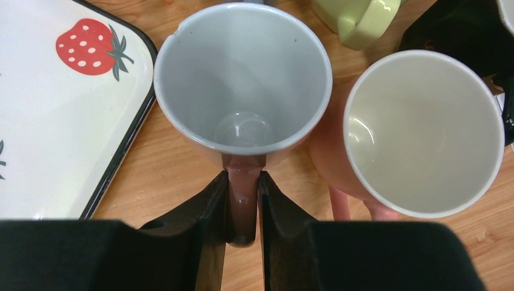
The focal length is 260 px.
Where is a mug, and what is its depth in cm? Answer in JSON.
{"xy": [243, 76], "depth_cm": 15.4}
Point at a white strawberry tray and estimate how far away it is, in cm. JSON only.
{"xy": [77, 56], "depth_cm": 21.6}
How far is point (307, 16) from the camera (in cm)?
23.6
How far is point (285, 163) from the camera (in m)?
0.223
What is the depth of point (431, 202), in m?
0.132
